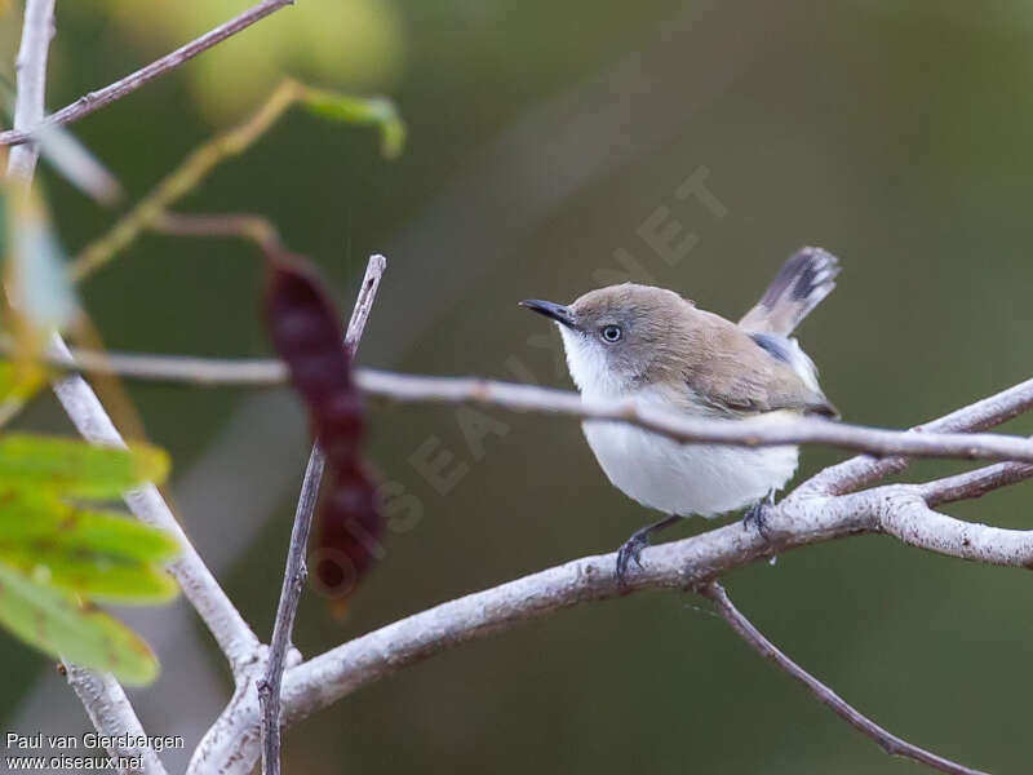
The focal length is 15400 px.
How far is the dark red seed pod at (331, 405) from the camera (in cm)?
144.0
